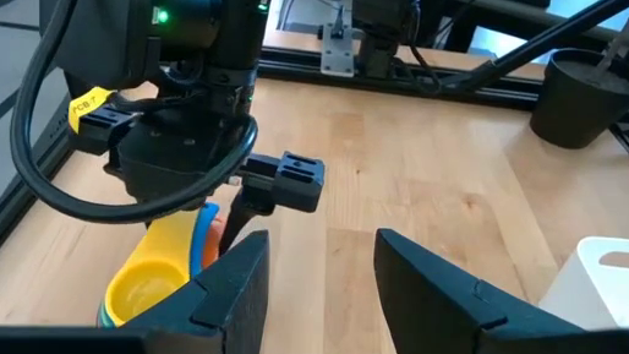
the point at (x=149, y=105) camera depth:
234 mm
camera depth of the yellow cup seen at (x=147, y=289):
273 mm
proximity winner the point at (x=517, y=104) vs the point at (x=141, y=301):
The point at (x=141, y=301)
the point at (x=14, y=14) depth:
2471 mm
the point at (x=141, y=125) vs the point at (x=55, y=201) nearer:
The point at (x=55, y=201)
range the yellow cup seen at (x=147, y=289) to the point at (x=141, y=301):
9 mm
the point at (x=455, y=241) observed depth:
417 mm
